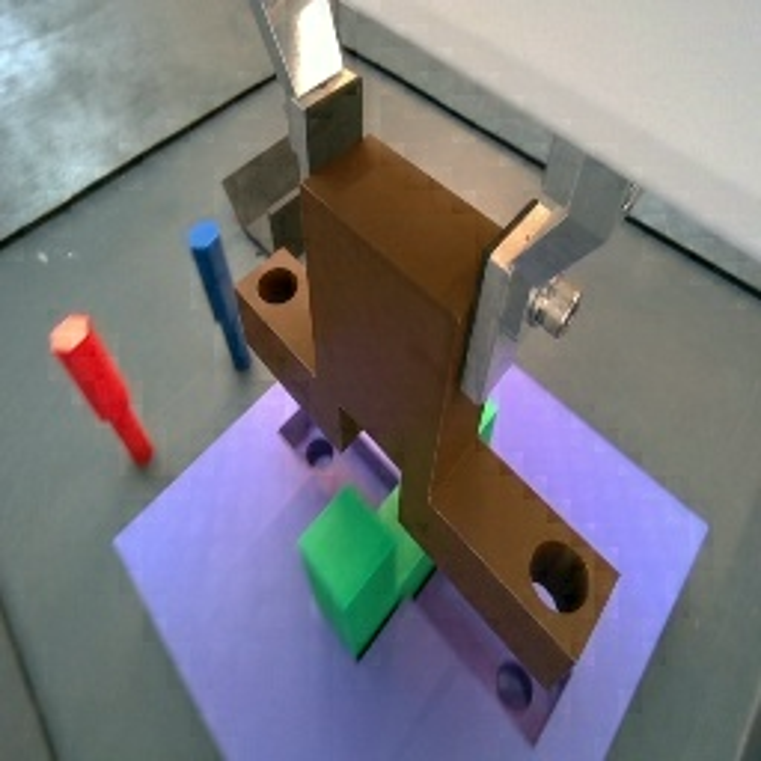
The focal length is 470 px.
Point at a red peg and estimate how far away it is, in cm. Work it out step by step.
Location: (75, 343)
Endpoints: (64, 323), (143, 466)
Span in the image = sqrt((143 - 64)^2 + (466 - 323)^2) = 163 px
Actual span: about 10.0 cm
Depth = focal length * actual span / span in the image = 470 * 10.0 / 163 = 28.8 cm
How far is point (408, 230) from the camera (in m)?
0.137
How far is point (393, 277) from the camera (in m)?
0.133
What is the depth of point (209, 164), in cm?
52.3
